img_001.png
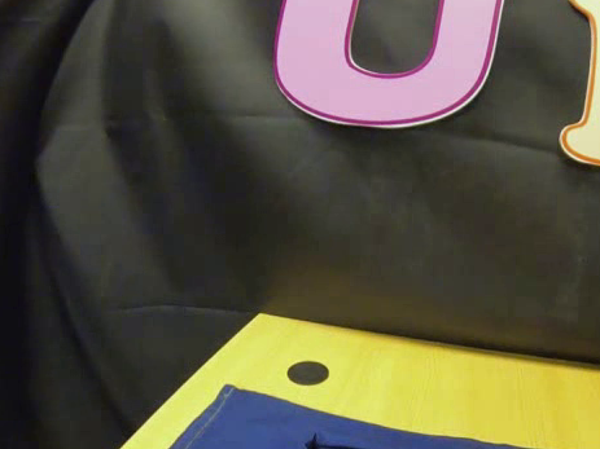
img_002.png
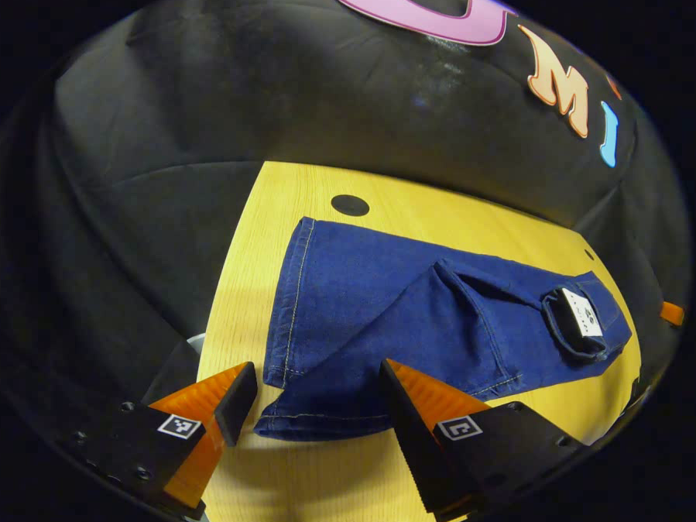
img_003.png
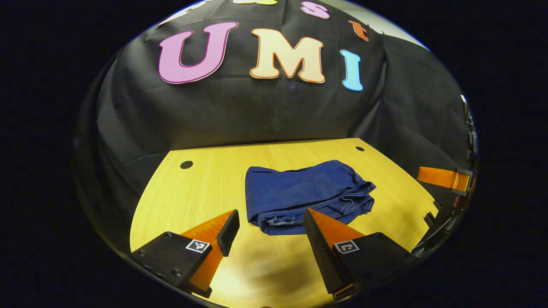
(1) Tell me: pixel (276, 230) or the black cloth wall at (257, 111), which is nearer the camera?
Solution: pixel (276, 230)
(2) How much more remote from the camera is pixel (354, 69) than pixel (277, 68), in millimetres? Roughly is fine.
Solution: around 71 mm
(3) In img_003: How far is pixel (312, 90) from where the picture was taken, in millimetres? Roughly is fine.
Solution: around 512 mm
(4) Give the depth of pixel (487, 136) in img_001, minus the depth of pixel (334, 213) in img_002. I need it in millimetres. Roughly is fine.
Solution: 100 mm
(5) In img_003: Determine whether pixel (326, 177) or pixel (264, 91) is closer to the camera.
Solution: pixel (326, 177)
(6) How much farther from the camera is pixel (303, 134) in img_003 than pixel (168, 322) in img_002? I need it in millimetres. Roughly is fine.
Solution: 191 mm
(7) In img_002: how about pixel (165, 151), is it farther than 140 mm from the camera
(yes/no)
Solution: yes
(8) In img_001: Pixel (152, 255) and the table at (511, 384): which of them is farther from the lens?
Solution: pixel (152, 255)
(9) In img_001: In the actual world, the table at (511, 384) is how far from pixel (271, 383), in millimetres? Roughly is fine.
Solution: around 310 mm
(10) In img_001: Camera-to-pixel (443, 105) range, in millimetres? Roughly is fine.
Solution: around 446 mm
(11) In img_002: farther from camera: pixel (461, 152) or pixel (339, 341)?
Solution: pixel (461, 152)
